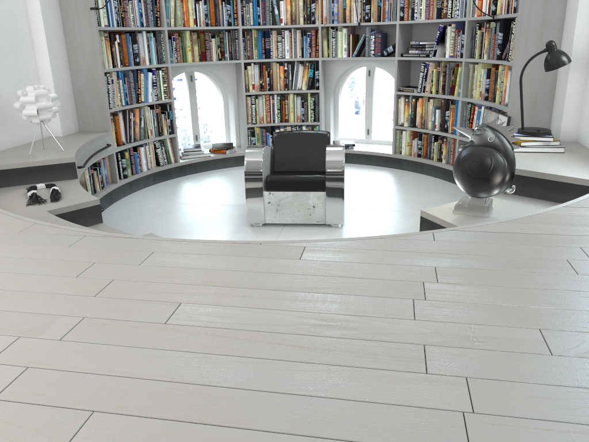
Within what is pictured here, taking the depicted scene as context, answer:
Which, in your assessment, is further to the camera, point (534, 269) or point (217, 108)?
point (217, 108)

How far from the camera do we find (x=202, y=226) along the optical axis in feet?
14.4

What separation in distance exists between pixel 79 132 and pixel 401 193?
3.24 metres

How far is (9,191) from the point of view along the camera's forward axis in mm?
3668

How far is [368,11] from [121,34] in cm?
270

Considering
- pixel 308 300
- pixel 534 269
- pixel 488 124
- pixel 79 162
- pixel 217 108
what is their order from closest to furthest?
pixel 308 300, pixel 534 269, pixel 488 124, pixel 79 162, pixel 217 108

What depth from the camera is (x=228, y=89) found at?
648 cm

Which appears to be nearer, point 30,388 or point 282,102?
point 30,388

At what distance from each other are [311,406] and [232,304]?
56 cm

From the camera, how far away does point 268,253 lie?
2.07 metres

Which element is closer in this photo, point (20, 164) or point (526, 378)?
point (526, 378)

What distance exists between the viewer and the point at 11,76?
4.30 metres

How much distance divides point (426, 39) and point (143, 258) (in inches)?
186

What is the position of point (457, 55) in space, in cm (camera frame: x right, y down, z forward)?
(165, -152, 516)

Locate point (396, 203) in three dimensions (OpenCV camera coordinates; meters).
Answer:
(0.96, -0.02, 4.85)

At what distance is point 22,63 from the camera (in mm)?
4422

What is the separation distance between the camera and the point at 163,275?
190 centimetres

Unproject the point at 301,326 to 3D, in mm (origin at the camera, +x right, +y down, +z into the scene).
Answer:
(20, 364, 1543)

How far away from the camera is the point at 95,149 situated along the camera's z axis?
184 inches

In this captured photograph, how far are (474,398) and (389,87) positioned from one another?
29.0m

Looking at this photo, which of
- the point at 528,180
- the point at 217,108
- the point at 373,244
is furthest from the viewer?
the point at 217,108

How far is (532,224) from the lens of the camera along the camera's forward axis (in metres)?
2.30

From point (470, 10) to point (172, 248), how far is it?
4.06 metres
